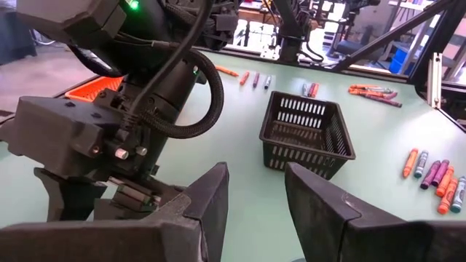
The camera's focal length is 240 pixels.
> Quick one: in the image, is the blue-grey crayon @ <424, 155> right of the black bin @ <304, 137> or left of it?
right
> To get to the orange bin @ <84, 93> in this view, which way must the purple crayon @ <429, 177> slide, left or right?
left
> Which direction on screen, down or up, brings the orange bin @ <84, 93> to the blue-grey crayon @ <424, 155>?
down
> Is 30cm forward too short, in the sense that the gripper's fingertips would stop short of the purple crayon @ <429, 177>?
no
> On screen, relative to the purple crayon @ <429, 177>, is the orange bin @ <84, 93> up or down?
up
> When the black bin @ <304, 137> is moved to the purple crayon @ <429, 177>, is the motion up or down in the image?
down
